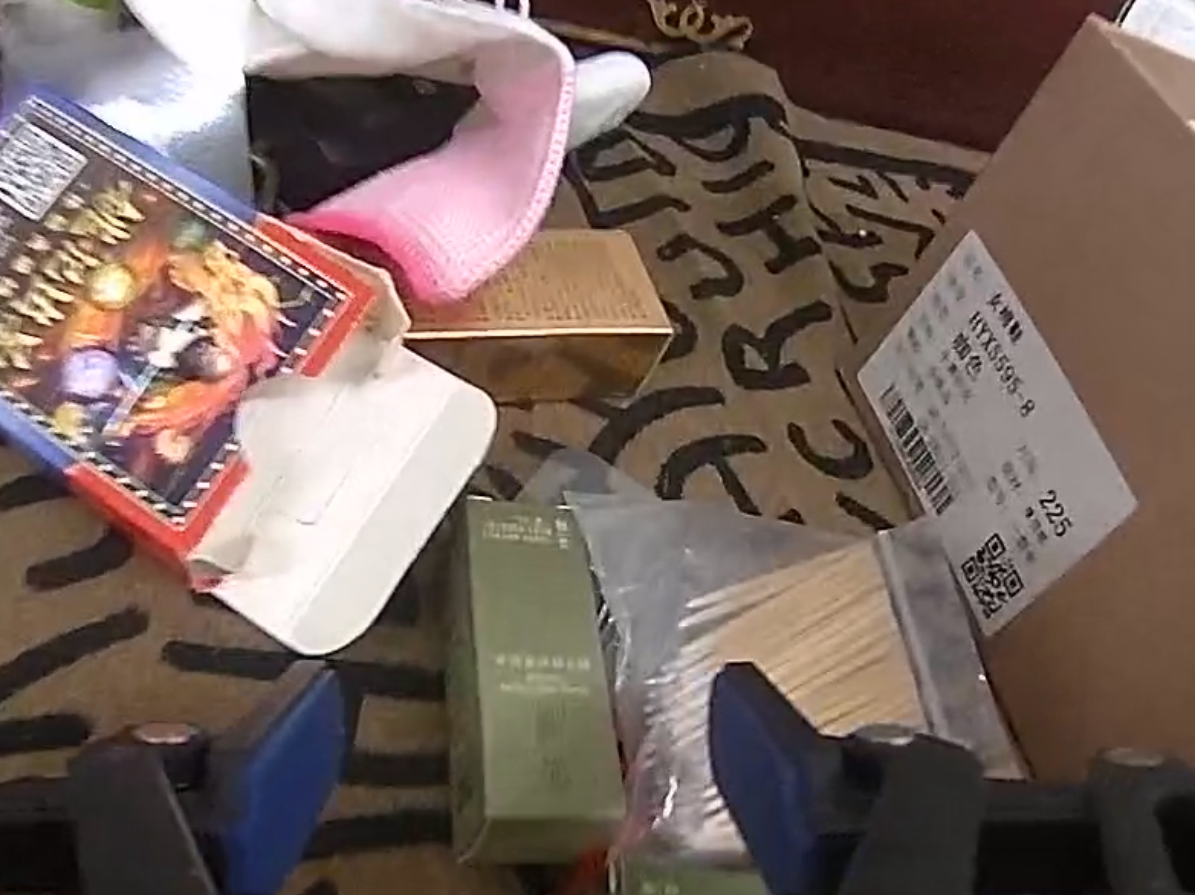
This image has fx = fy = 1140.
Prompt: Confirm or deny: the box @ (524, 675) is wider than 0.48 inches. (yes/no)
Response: yes

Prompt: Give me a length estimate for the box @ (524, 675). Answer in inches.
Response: 2.5 inches

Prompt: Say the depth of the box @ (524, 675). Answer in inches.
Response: 7.2 inches

